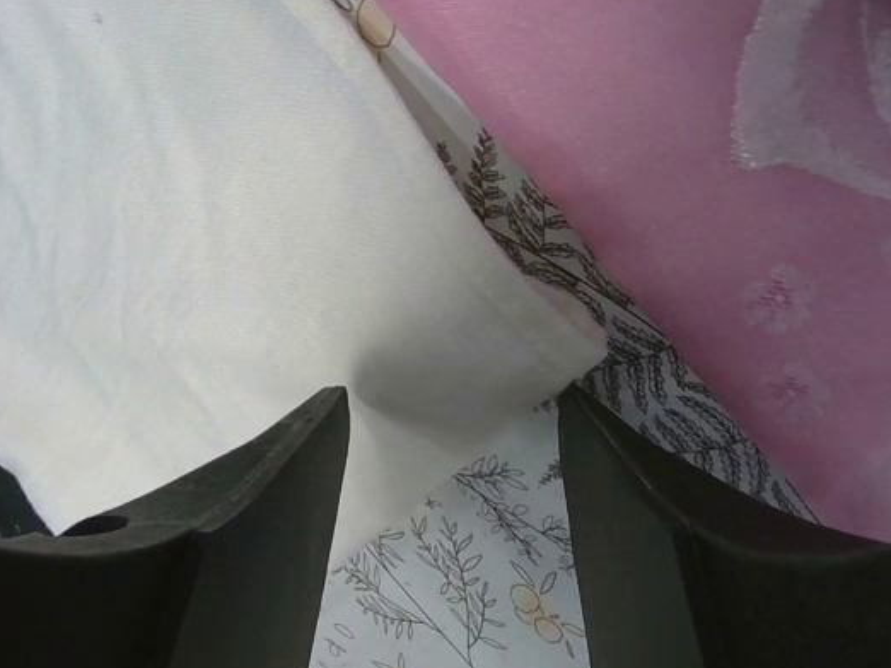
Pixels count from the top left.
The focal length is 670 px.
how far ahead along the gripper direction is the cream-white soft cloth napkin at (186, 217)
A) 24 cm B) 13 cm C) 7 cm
C
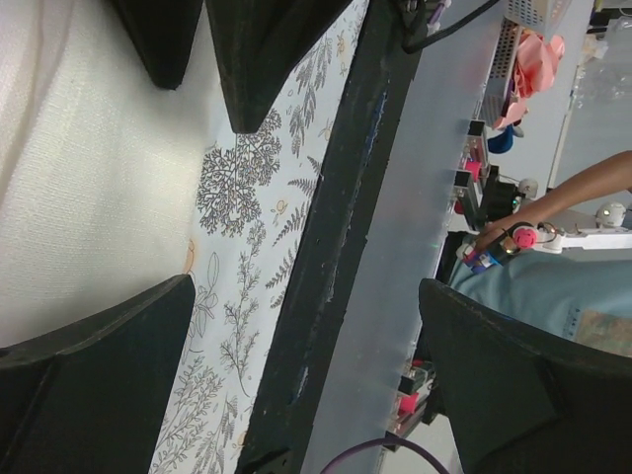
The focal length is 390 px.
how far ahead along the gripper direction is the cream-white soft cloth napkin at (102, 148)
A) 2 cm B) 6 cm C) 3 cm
C
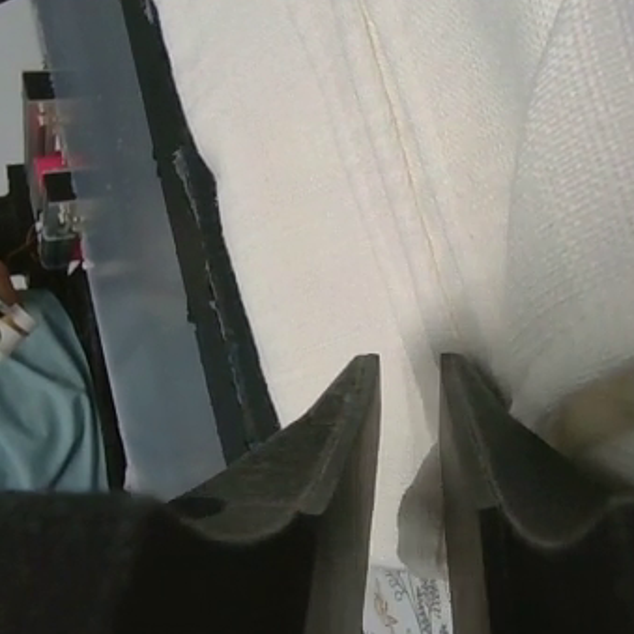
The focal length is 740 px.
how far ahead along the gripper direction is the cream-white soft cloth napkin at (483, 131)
2 cm
